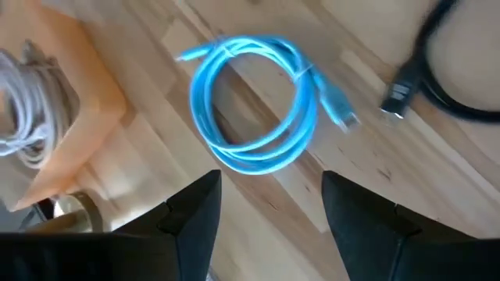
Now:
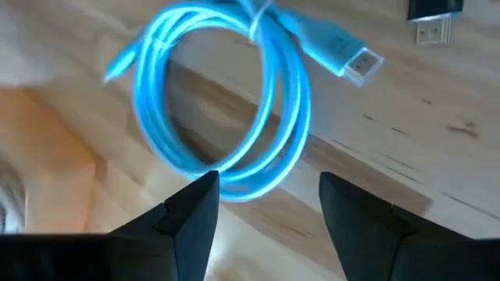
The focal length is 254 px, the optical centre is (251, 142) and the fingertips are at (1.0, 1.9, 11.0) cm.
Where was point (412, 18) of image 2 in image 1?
[381, 108]
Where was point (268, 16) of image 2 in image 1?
[308, 72]
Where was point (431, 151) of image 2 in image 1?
[366, 180]
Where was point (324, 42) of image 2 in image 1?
[334, 102]
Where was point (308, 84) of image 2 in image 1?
[315, 120]
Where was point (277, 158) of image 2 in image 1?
[278, 156]
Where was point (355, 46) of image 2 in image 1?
[349, 111]
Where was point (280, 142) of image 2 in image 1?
[284, 148]
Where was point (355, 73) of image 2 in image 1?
[344, 125]
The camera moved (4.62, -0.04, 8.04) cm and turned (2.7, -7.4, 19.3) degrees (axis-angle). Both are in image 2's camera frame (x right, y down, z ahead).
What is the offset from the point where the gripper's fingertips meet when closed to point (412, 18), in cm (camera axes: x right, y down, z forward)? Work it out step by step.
In image 1: (381, 108)
Lens distortion: small
Corrected for the turn = (381, 108) rotated by (-2.7, 7.4, -19.3) degrees = (405, 68)
Parallax in y = 68 − 18 = 50 px
Pixels from centre = 68 − 142 = -74 px
Depth = (focal length × move down − pixels from centre × move ahead) / parallax = (254 × (-0.04) − (-74) × 8.04) / 50 = (-10.16 − (-594.96)) / 50 = 584.8 / 50 = 11.7 cm
Right of the camera = (x − centre x) × depth / focal length = (412 − 251) × 11.7 / 254 = 7.4 cm
Down from the camera = (y − centre y) × depth / focal length = (18 − 142) × 11.7 / 254 = -5.7 cm
Offset = (right, down, depth) − fingertips = (7.4, -5.7, 11.7) − (1.0, 1.9, 11.0) = (6.4, -7.6, 0.7) cm
If I closed now, would that point be between the fingertips? no
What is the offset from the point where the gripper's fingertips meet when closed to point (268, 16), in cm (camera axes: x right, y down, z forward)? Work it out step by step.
In image 1: (308, 72)
Lens distortion: small
Corrected for the turn = (308, 72) rotated by (-2.7, 7.4, -19.3) degrees = (317, 62)
Parallax in x = 317 − 268 = 49 px
Pixels from centre = 317 − 251 = 66 px
Depth = (focal length × move right − pixels from centre × move ahead) / parallax = (254 × 4.62 − 66 × 8.04) / 49 = (1173.48 − 530.64) / 49 = 642.84 / 49 = 13.1 cm
Right of the camera ≈ 0.9 cm
Down from the camera ≈ -6.7 cm
Offset = (right, down, depth) − fingertips = (0.9, -6.7, 13.1) − (1.0, 1.9, 11.0) = (-0.1, -8.6, 2.1) cm
If I closed now, would that point be between the fingertips? no
